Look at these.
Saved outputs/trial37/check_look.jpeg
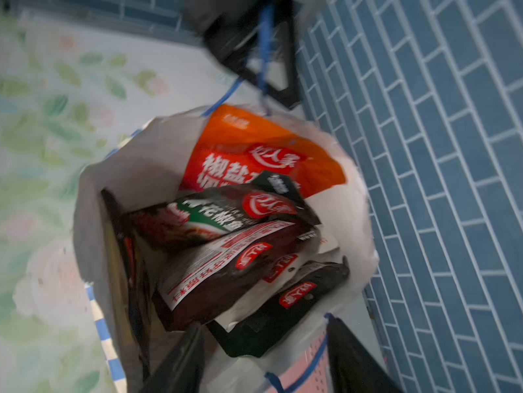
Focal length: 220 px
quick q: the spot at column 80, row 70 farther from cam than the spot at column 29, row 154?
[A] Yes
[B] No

[A]

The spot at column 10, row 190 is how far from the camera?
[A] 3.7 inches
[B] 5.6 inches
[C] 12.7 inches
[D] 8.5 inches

[C]

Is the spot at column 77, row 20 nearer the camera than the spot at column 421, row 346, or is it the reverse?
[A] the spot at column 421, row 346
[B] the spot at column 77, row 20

[B]

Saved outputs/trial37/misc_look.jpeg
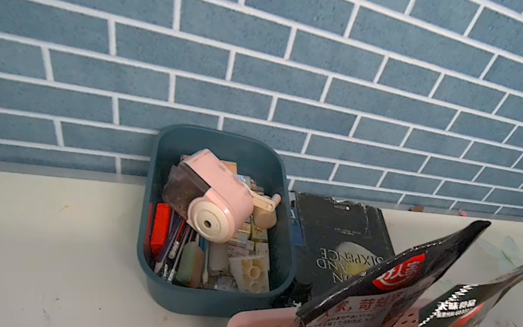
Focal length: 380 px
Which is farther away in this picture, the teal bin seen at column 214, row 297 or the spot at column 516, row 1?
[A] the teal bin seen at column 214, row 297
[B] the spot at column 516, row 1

[B]

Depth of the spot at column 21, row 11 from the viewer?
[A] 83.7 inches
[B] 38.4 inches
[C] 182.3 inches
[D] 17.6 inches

[D]

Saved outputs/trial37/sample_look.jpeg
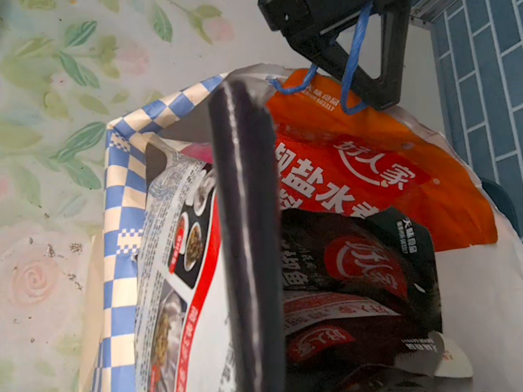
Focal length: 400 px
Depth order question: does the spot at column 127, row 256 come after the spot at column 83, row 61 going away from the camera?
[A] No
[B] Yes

[A]

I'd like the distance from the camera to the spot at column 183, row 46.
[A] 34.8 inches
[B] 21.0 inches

[B]

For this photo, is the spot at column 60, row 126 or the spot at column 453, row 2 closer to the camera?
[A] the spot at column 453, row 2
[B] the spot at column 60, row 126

[B]

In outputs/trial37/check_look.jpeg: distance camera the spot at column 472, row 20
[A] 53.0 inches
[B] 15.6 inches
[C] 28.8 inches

[B]

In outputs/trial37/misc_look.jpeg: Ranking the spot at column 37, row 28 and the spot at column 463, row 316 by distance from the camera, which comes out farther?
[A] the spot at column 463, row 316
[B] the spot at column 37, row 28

[B]

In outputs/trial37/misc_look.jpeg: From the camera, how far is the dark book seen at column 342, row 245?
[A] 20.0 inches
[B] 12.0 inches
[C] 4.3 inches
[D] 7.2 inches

[A]

